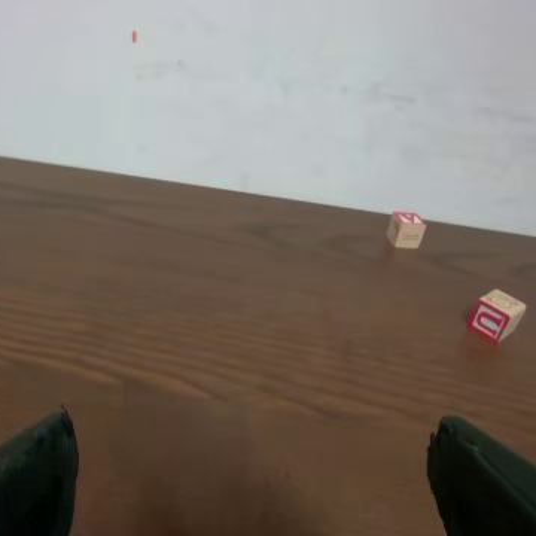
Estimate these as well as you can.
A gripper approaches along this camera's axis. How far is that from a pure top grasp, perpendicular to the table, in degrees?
about 59°
